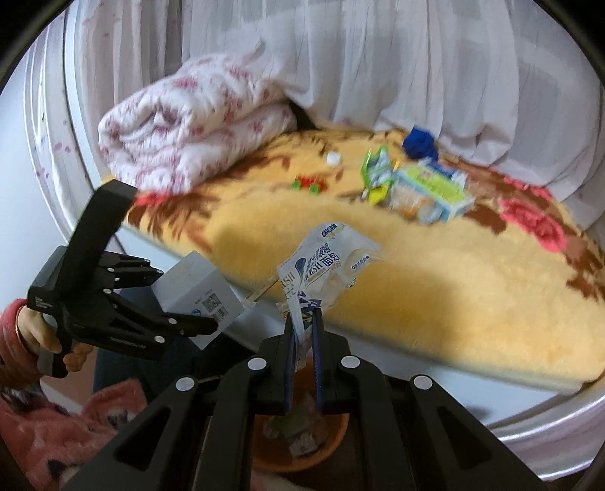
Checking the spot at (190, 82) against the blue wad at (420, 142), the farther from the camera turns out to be the blue wad at (420, 142).
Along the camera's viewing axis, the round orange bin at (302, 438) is 0.433 metres out.
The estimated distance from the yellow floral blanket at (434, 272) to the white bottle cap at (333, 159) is 0.359 metres.
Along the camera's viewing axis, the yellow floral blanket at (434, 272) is 0.220 metres out.
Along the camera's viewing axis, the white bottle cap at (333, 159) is 0.478 metres out.
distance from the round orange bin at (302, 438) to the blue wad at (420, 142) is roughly 0.762 metres
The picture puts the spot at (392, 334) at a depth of 0.214 metres.
